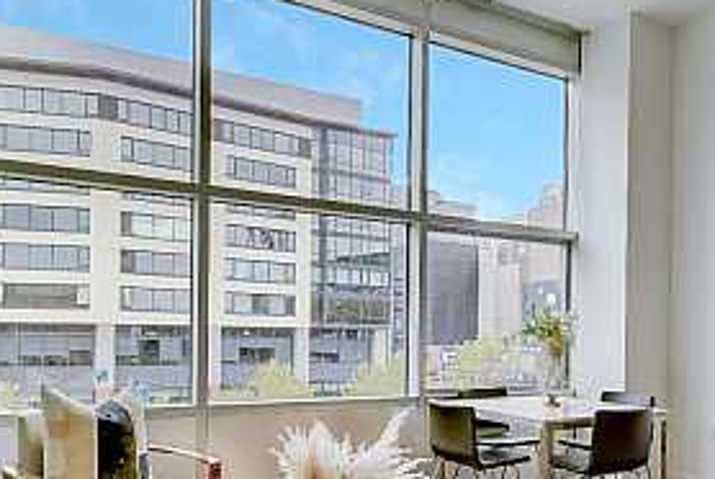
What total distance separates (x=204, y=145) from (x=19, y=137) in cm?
94

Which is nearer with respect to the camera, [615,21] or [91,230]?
[91,230]

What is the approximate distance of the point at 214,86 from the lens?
170 inches

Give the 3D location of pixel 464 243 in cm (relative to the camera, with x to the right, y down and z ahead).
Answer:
(77, 5, 516)

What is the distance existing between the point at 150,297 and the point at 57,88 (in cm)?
116

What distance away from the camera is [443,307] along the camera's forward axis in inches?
197

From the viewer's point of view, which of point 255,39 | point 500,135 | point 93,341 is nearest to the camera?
point 93,341

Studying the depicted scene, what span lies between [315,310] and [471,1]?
8.13 feet

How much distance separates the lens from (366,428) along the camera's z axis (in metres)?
4.51

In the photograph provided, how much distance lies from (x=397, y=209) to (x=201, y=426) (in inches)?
74.5

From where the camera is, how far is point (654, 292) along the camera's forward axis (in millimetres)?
5287

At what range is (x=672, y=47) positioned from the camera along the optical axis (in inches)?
221

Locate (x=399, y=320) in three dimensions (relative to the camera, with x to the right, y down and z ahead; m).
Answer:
(0.30, 0.57, 4.86)

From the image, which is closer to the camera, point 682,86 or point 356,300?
point 356,300

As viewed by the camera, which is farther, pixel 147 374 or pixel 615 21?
pixel 615 21

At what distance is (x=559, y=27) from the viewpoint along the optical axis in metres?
5.67

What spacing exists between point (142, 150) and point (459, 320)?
7.81ft

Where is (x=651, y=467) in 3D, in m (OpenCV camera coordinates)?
(2.19, 1.69, 5.05)

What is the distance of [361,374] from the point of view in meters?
4.64

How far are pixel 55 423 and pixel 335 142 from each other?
8.44ft

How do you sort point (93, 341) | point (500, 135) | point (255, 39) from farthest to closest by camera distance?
1. point (500, 135)
2. point (255, 39)
3. point (93, 341)

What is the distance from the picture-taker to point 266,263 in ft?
14.3

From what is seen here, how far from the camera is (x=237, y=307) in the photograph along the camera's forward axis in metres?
4.23
